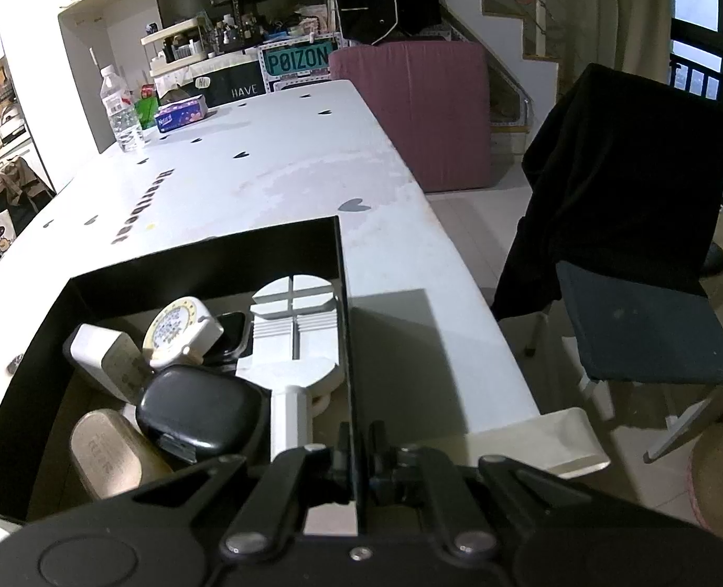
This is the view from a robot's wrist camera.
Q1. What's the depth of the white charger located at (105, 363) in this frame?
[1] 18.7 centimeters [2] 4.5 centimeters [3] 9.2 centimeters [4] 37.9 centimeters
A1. [1]

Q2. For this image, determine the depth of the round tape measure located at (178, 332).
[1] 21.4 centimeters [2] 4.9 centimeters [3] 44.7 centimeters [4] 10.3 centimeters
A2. [1]

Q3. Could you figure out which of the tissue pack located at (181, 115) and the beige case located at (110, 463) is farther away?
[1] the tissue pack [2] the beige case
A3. [1]

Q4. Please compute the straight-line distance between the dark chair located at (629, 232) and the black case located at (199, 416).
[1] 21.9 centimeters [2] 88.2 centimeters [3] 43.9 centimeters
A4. [2]

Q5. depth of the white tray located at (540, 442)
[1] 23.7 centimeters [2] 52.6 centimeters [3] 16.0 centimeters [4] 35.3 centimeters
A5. [3]

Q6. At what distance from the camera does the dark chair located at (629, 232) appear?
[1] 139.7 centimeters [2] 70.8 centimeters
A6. [2]

